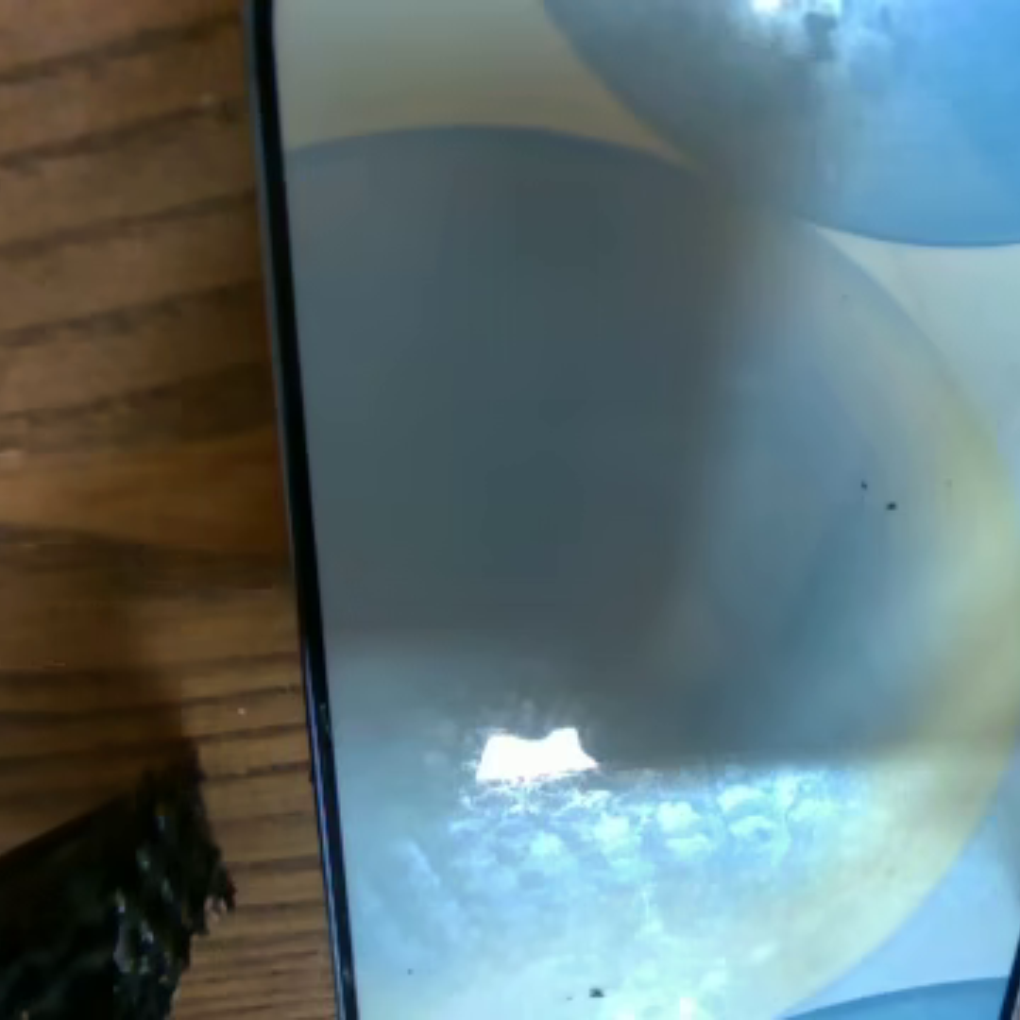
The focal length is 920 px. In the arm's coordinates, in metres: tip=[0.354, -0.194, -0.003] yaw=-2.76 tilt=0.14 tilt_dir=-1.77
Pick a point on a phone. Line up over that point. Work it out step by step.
Phone: at (743, 264)
Spot straight below the gripper: (627, 837)
Error right in the image ≈ 0.008 m
Error up in the image ≈ 0.058 m
Image right, in the arm's axes = (cos(yaw), sin(yaw)) = (cos(-2.76), sin(-2.76)) = (-0.928, -0.372)
Image up, in the arm's axes = (-sin(yaw), cos(yaw)) = (0.372, -0.928)
Move = error right · image right + error up · image up = 0.008 · (-0.928, -0.372) + 0.058 · (0.372, -0.928) = (0.014, -0.057) m
Goal = tip + move = (0.354, -0.194) + (0.014, -0.057) = (0.368, -0.251) m
Distance to move = √(0.014² + (-0.057)²) = 0.059 m
Lined up to begin with (within 0.02 m)? 0.059 ≥ 0.02, so no
